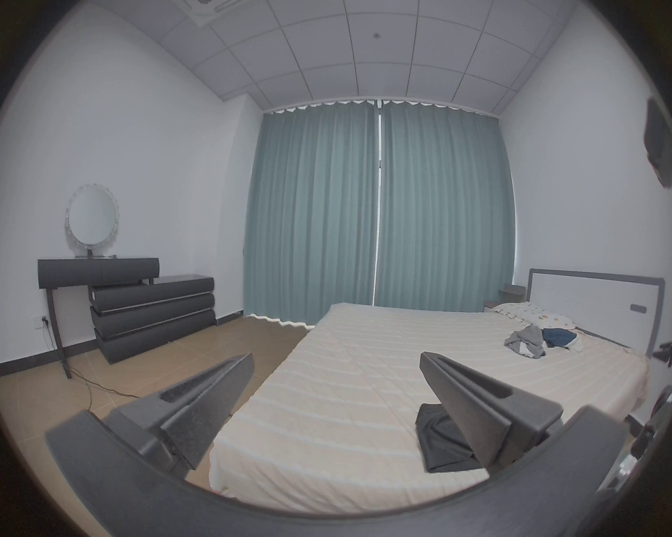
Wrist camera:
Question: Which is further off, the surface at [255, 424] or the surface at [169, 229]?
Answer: The surface at [169, 229].

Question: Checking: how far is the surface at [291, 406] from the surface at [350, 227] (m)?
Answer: 1.73m.

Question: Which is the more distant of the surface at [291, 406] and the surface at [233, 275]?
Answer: The surface at [233, 275].

